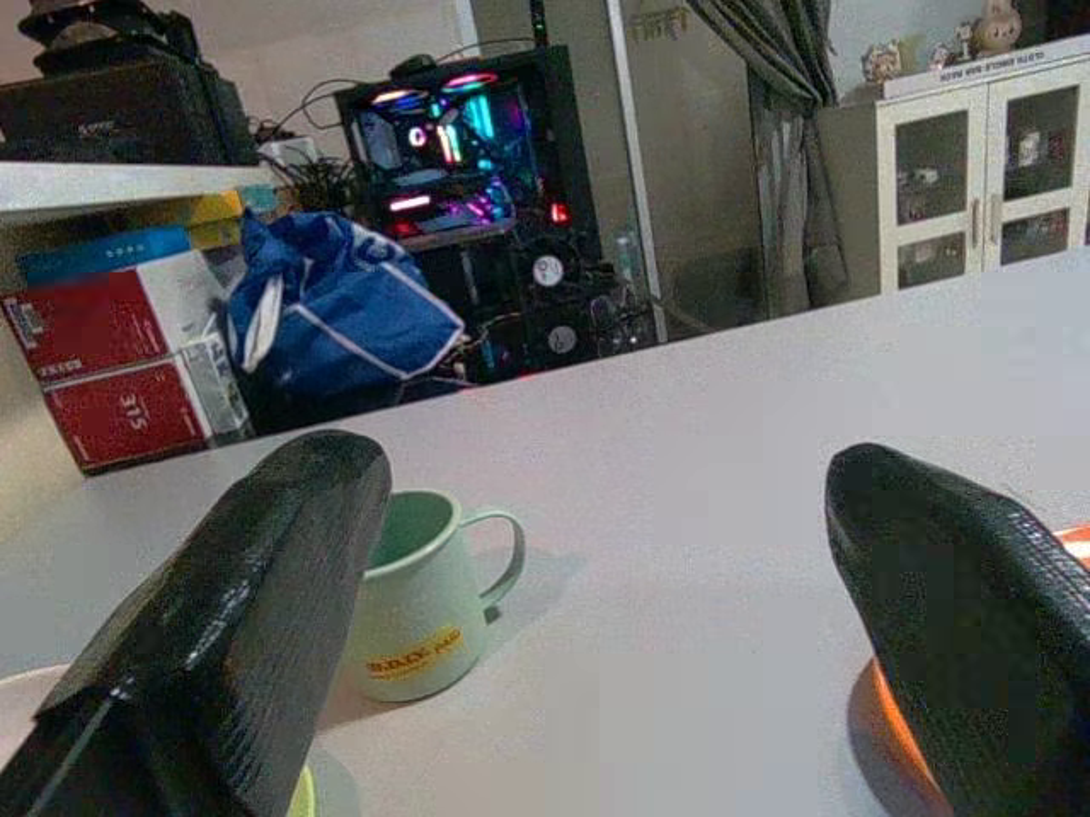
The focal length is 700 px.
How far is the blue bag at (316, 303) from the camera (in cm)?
81.2
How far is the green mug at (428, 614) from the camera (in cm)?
33.0
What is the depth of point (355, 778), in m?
0.295
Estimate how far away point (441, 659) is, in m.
0.330
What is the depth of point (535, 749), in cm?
29.1
